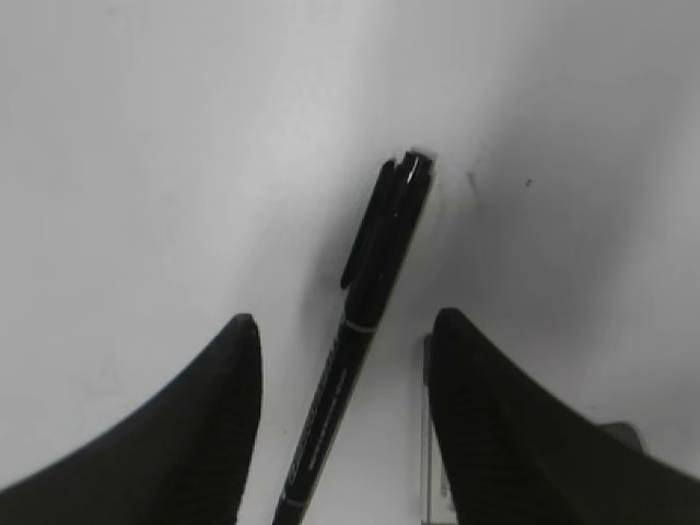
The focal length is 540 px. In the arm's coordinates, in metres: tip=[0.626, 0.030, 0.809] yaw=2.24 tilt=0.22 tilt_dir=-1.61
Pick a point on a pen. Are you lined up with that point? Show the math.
Pen: at (361, 328)
Going straight down, the gripper lands at: (356, 323)
Gap right in the image ≈ 0.002 m
Gap up in the image ≈ -0.001 m
Image right, in the arm's axes = (cos(yaw), sin(yaw)) = (cos(2.24), sin(2.24)) = (-0.620, 0.784)
Image up, in the arm's axes = (-sin(yaw), cos(yaw)) = (-0.784, -0.620)
Move = gap right × image right + gap up × image up = 0.002 × (-0.620, 0.784) + (-0.001) × (-0.784, -0.620) = (0.000, 0.002) m
New position = tip + move = (0.626, 0.030) + (0.000, 0.002) = (0.626, 0.032) m
Length of the move = √(0.000² + 0.002²) = 0.002 m
Lined up (within 0.02 m)? 0.002 < 0.02, so yes
